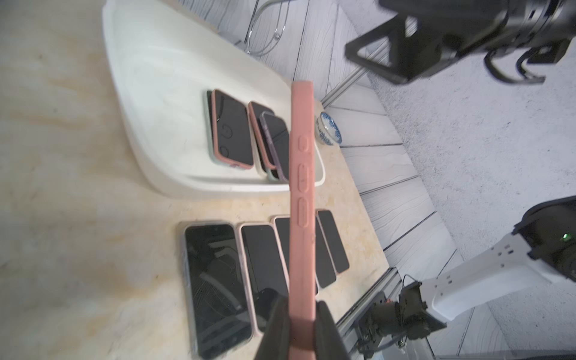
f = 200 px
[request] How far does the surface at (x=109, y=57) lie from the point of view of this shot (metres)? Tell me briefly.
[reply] Around 0.189 metres.
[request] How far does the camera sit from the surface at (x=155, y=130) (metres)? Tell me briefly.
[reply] Around 0.271 metres.
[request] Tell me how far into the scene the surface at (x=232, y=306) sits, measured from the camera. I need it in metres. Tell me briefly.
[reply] Estimated at 0.253 metres.
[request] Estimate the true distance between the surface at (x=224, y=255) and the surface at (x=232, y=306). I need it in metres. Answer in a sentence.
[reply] I'd say 0.059 metres.
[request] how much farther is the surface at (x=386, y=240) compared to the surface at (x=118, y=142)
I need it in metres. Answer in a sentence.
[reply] The surface at (x=386, y=240) is 0.538 metres farther back.
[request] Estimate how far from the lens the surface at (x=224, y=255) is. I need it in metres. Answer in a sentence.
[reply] It's 0.272 metres away.
